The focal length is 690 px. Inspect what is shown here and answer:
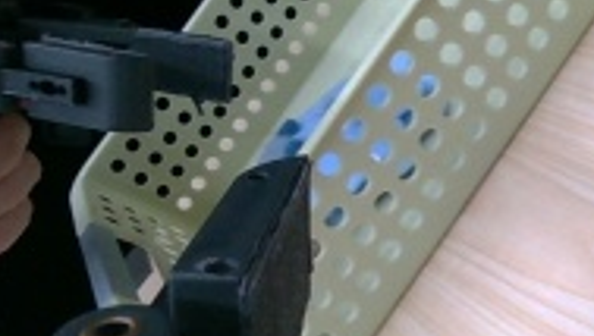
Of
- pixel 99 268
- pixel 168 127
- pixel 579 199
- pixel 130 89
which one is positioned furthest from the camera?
pixel 168 127

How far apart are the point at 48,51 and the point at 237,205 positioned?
0.156m

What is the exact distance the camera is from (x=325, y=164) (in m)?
0.246

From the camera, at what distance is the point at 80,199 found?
1.309 feet

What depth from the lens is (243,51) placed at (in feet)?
1.401

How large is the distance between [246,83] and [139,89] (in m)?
0.218

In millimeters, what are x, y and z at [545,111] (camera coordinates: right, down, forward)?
(104, -24, 273)

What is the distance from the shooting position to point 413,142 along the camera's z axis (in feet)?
0.845

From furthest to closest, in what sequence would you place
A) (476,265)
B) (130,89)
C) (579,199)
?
(476,265)
(579,199)
(130,89)

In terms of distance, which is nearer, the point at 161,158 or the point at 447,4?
the point at 447,4

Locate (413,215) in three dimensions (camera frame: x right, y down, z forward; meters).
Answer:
(0.048, 0.019, 0.274)

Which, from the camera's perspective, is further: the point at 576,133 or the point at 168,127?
the point at 168,127

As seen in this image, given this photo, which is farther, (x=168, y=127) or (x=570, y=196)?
(x=168, y=127)

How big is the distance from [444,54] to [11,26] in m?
0.167

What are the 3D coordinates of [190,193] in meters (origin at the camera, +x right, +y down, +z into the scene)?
(-0.064, 0.015, 0.441)

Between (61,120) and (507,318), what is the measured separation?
16.4cm

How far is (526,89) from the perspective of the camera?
27.3cm

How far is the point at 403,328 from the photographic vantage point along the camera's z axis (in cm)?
27.6

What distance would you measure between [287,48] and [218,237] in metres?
0.365

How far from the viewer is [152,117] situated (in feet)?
0.735

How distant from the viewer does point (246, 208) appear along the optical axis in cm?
8.8

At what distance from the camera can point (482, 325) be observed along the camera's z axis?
0.246m

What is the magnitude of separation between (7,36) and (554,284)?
0.729 feet
